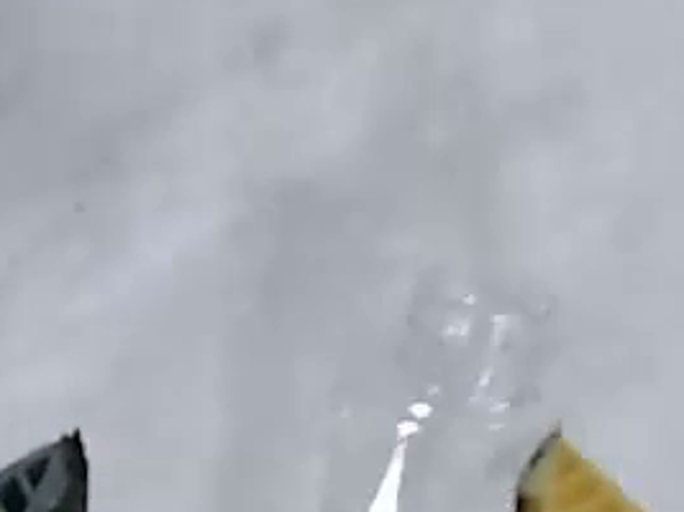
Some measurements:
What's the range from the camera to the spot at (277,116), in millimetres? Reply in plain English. The camera sees the spot at (277,116) at a depth of 170 mm.
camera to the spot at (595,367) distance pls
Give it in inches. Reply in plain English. Seen from the camera, the spot at (595,367) lies at a depth of 8 in.
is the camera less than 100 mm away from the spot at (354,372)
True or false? false
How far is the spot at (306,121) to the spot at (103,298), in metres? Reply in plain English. Between the spot at (306,121) and the spot at (103,298), the distance is 0.04 m.
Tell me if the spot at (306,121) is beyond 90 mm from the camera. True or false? true
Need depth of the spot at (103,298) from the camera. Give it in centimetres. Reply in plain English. The spot at (103,298) lies at roughly 18 cm from the camera.
